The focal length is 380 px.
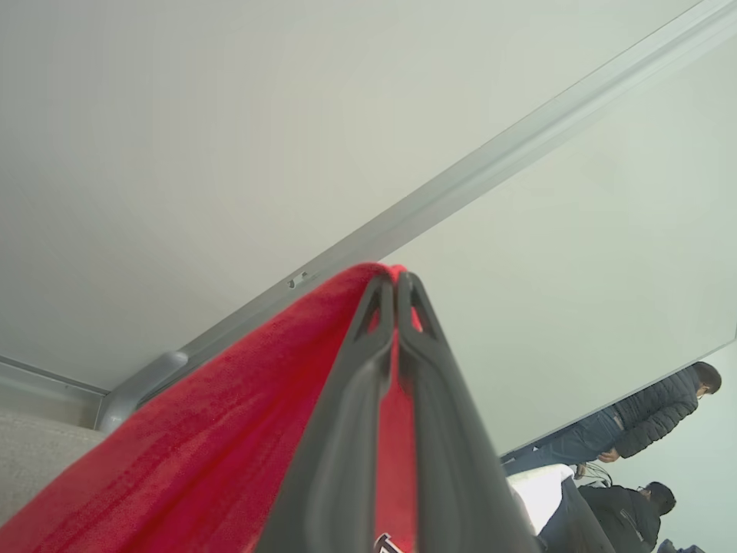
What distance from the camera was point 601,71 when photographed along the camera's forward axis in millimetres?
470

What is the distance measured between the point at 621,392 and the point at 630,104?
0.949 meters

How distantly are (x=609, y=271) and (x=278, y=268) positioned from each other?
0.657 meters

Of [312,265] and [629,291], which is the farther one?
[629,291]

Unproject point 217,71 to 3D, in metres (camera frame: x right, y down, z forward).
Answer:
(-0.152, -0.208, 0.374)

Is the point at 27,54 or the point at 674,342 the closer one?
the point at 27,54

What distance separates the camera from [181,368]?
0.646 metres

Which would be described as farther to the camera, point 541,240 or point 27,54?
point 541,240

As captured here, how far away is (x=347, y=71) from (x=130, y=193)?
28.4 cm

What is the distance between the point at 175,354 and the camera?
24.77 inches

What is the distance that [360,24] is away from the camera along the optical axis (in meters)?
0.377

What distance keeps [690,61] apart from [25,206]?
0.853 m

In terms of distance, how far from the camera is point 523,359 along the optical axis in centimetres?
89.6

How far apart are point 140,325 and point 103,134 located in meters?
0.291

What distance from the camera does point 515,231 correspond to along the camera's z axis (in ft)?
2.046

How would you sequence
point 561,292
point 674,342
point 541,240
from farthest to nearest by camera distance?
point 674,342 → point 561,292 → point 541,240

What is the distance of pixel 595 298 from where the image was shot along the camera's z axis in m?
0.801

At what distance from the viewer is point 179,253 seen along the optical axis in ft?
1.652

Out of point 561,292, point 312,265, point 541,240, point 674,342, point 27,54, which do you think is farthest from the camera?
point 674,342

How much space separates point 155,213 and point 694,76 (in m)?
0.764

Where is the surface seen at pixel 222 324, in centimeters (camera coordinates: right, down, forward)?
(-23.2, 7.6, 60.9)

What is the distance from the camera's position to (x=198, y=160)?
1.408 ft

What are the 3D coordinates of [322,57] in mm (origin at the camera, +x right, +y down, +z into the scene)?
(-49, -232, 390)
